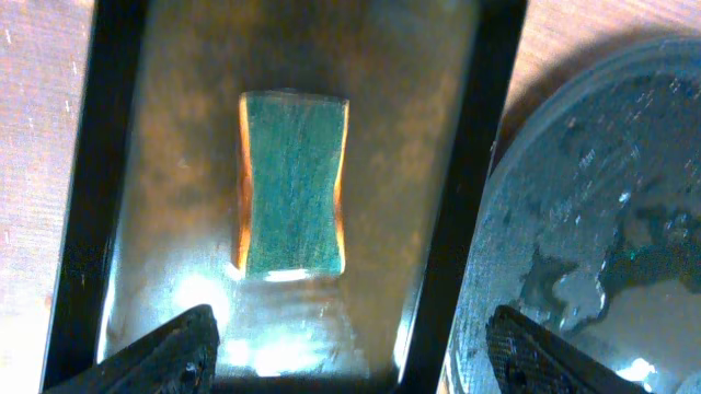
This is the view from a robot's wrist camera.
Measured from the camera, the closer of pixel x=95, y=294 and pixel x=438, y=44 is pixel x=95, y=294.
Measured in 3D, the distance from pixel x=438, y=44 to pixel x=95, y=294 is 22.7cm.
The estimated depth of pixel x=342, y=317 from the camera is 21.6cm.
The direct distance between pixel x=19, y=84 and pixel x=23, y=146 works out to 2.9cm.
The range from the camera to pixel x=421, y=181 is 21.6cm.
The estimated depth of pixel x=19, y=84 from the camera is 16.6cm.
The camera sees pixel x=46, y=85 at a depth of 16.8cm.
